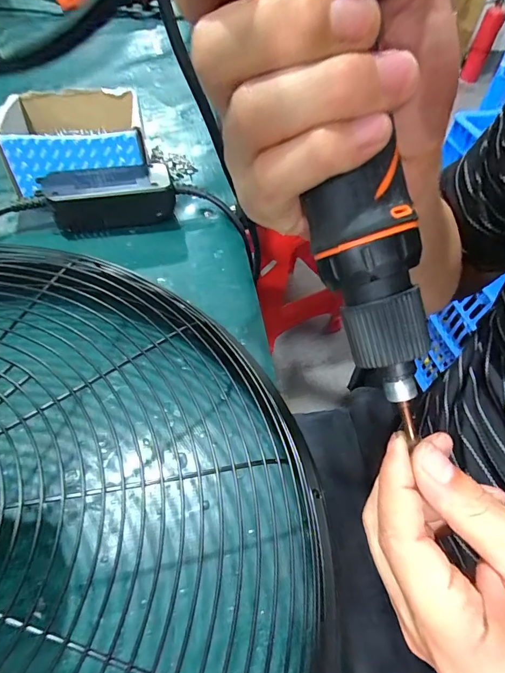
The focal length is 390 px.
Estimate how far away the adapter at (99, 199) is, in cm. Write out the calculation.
Edge pixels: (47, 205), (175, 193)
Real size ~ 12.9 cm
Apparent size = sqrt((175 - 47)**2 + (205 - 193)**2) = 129 px
Depth = focal length * real size / apparent size = 390 * 12.9 / 129 = 39.0 cm
